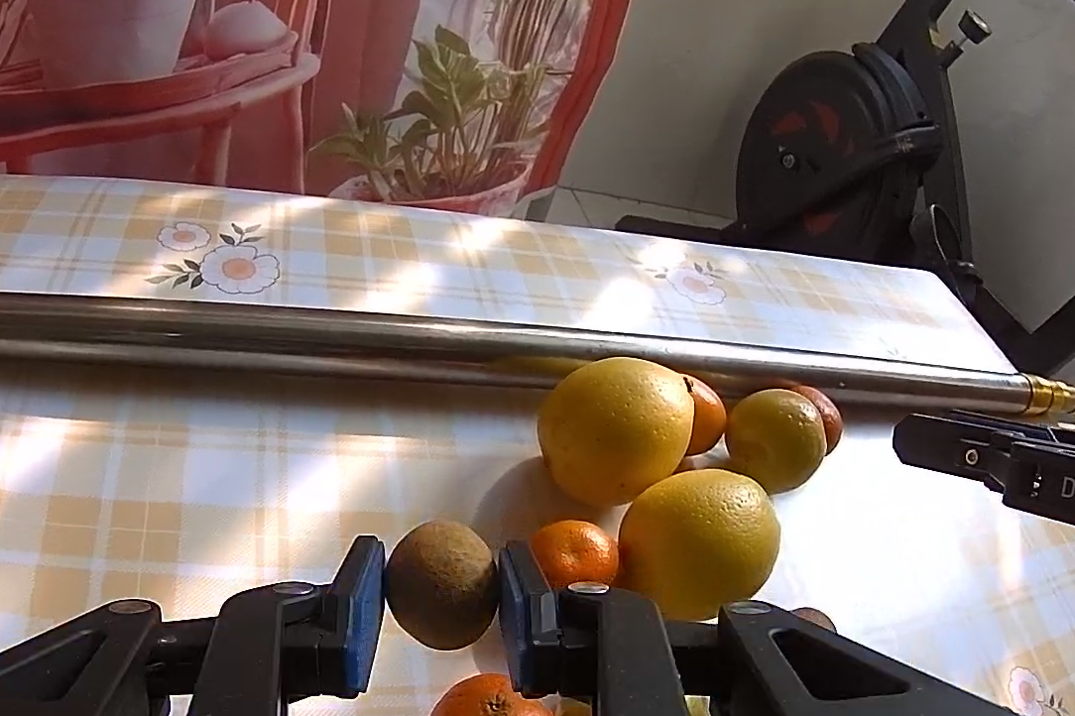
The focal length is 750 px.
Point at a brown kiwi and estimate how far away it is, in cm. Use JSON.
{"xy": [441, 599], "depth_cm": 13.4}
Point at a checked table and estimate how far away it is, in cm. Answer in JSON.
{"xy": [55, 483], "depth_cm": 23.8}
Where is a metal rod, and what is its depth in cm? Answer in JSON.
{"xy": [253, 334], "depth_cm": 28.2}
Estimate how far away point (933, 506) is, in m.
0.332
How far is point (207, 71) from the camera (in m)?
0.564
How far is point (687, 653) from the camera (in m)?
0.093
